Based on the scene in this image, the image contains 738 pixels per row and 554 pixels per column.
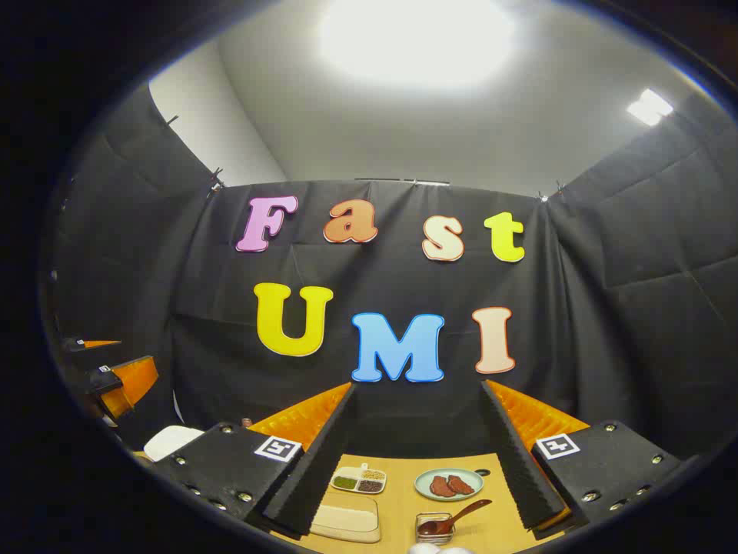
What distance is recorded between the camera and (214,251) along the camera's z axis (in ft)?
3.284

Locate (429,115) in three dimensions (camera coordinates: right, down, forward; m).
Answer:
(0.467, -1.729, 1.819)

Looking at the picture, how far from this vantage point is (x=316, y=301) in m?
0.932

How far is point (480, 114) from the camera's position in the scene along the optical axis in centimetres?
163.9

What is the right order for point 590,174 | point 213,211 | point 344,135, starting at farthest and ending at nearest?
point 344,135 → point 213,211 → point 590,174

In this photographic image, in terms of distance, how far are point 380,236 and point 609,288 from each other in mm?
951

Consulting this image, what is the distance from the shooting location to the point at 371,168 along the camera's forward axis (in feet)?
8.780

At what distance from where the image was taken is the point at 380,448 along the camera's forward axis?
28.97 inches

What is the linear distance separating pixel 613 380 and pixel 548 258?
0.689 metres

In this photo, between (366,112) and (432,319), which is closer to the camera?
(432,319)

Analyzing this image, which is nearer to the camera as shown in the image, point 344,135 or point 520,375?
point 520,375

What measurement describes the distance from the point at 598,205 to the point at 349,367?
1264mm

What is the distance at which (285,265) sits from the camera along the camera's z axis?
0.991 m

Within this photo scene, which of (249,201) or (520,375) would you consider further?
(249,201)

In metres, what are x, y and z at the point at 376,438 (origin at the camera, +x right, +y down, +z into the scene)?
(-0.009, 0.689, 0.753)

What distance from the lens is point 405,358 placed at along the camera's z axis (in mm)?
859

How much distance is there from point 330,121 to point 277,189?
1586 mm

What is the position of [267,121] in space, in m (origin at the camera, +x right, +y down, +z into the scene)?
(-1.226, -1.888, 2.038)

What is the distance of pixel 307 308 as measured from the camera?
925 millimetres

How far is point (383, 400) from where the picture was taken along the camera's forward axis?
2.654 ft

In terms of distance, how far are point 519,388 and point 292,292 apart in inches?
38.81

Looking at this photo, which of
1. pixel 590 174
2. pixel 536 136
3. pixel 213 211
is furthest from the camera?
pixel 536 136

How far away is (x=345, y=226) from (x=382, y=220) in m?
0.167
